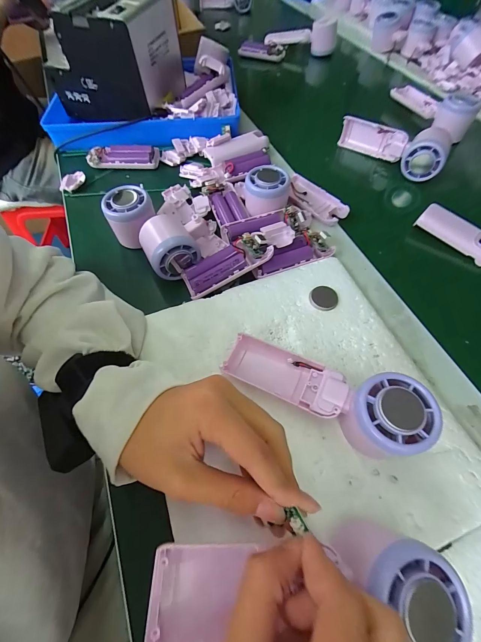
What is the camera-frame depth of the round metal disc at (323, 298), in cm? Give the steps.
Opposite edges: (309, 298), (338, 298)
Actual size across the line of sight ~ 3.2 cm
Size in the image = 338 - 309 = 29 px
Focal length ~ 280 px
Distance = focal length * actual size / size in the image = 280 * 3.2 / 29 = 30.9 cm
